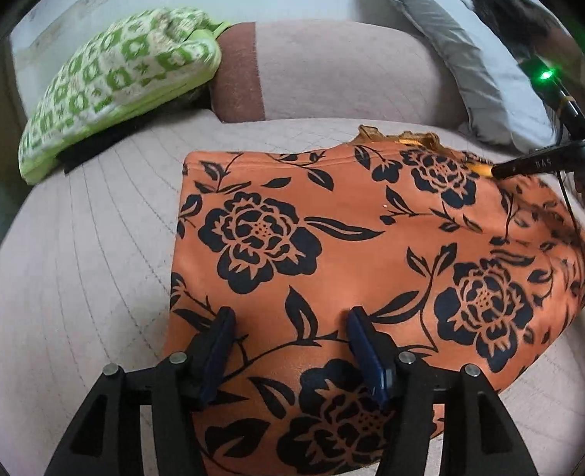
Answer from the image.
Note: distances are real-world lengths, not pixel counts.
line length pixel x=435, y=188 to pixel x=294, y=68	33.3 cm.
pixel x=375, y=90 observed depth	37.3 cm.
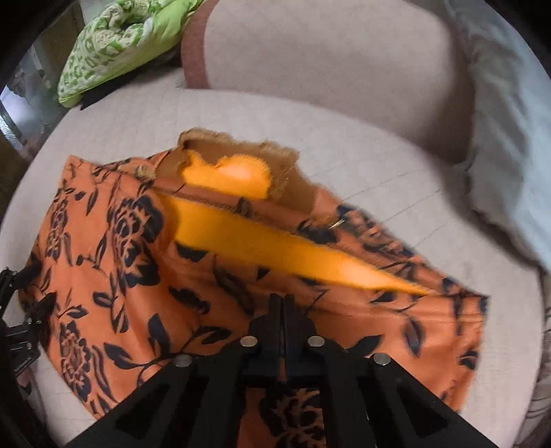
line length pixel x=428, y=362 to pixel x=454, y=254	13.0 cm.
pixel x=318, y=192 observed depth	18.1 cm.
